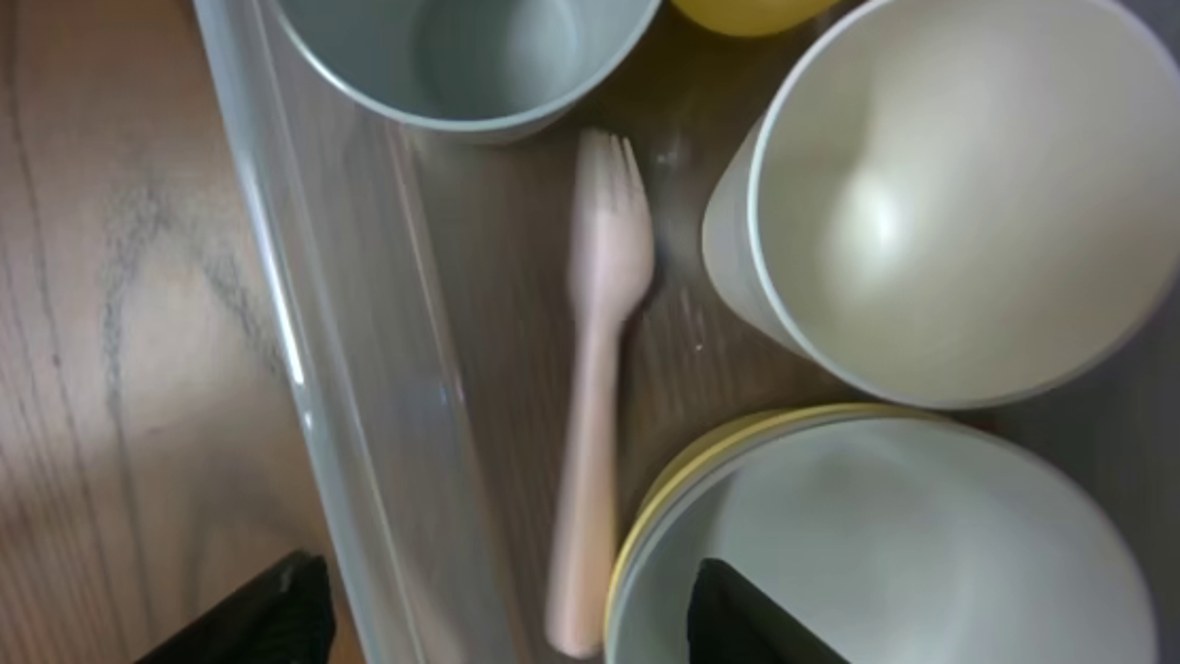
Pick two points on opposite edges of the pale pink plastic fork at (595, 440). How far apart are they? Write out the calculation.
True size ~ 16.4 cm
Edges: (578, 658), (621, 136)
Size in the image = sqrt((621 - 578)**2 + (658 - 136)**2) = 524 px
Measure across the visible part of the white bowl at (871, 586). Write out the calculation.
True size ~ 11.4 cm
Edges: (614, 573), (1140, 573)
Size in the image = 1140 - 614 = 526 px
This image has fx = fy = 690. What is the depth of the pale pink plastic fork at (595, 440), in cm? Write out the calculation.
Distance from the camera = focal length * true size / size in the image = 690 * 16.4 / 524 = 21.6 cm
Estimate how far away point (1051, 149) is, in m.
0.132
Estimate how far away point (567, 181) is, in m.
0.209
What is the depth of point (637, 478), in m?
0.220
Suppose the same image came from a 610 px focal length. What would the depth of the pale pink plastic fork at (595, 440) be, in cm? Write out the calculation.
Distance from the camera = focal length * true size / size in the image = 610 * 16.4 / 524 = 19.1 cm
